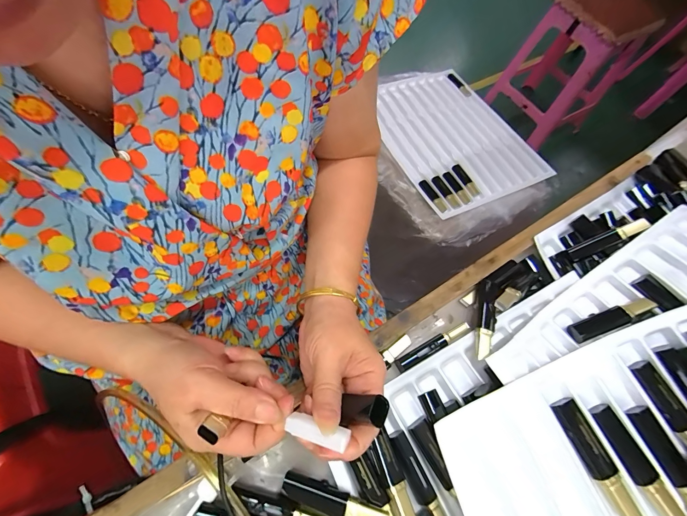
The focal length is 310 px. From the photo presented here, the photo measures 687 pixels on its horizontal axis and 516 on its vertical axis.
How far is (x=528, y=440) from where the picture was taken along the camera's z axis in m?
0.239

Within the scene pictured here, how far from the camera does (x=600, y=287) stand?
33.3cm

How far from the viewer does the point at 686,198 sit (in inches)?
15.16

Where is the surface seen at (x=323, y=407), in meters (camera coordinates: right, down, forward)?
(-0.014, 0.100, 0.210)

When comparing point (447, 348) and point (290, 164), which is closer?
point (290, 164)

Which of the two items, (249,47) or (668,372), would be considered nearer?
(249,47)

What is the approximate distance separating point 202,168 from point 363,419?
190mm

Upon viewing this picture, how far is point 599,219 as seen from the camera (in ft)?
1.232

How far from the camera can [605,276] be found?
33.5 centimetres

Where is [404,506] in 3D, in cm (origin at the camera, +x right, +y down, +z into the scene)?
(4.7, 19.2, 24.2)

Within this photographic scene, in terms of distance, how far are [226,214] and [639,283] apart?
407 mm

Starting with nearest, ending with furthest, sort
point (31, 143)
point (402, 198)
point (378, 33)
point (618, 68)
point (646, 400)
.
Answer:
point (31, 143) < point (378, 33) < point (646, 400) < point (402, 198) < point (618, 68)

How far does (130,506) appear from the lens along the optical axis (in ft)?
0.748

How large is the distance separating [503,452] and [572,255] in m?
0.244

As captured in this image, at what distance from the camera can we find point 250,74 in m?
0.180

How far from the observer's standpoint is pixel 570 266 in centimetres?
35.5

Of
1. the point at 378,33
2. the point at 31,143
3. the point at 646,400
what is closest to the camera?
the point at 31,143

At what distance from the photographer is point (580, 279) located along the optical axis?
1.115 feet

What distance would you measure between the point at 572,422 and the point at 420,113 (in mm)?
708

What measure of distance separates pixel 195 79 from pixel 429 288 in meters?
0.701

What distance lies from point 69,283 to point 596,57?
1618mm

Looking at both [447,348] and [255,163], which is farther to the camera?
[447,348]

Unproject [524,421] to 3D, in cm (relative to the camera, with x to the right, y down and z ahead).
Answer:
(14.0, 12.7, 24.2)
